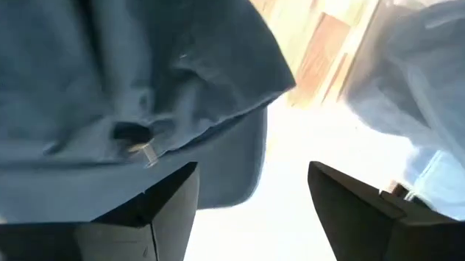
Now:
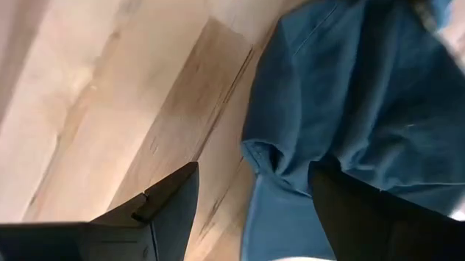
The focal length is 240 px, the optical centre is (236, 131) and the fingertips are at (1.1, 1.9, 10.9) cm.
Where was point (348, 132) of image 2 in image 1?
[111, 82]
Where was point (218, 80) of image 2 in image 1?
out of view
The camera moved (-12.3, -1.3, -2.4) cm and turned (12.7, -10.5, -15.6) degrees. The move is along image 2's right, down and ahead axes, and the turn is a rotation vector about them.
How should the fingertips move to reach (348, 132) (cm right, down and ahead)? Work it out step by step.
In image 1: (111, 82)
Lens distortion: small
Without the rotation = (111, 82) rotated by (-12.7, 10.5, 15.6) degrees = (174, 114)
Disparity in x = 174 − 348 = -174 px
Pixels from centre = 174 − 236 = -62 px
Depth = (focal length × move right − pixels from centre × move ahead) ÷ disparity = (240 × (-12.3) − (-62) × (-2.4)) ÷ (-174) = (-2952 − 148.8) ÷ (-174) = -3100.8 ÷ (-174) = 17.8 cm
Right of the camera = (x − centre x) × depth ÷ focal length = (348 − 236) × 17.8 ÷ 240 = 8.3 cm
Down from the camera = (y − centre y) × depth ÷ focal length = (132 − 131) × 17.8 ÷ 240 = 0.1 cm
From the fingertips = (right, down, depth) − fingertips = (8.3, 0.1, 17.8) − (1.1, 1.9, 10.9) = (7.2, -1.8, 6.9) cm
Is that point where the fingertips would close? no
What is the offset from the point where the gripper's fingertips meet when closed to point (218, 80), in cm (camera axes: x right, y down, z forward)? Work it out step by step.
In image 1: out of view, so can't triangulate
Depth ≈ 17.8 cm
Right of the camera = (x − centre x) × depth ÷ focal length = (218 − 236) × 17.8 ÷ 240 = -1.3 cm
Down from the camera = (y − centre y) × depth ÷ focal length = (80 − 131) × 17.8 ÷ 240 = -3.8 cm
From the fingertips = (right, down, depth) − fingertips = (-1.3, -3.8, 17.8) − (1.1, 1.9, 10.9) = (-2.4, -5.7, 6.9) cm
Is that point where the fingertips would close? no
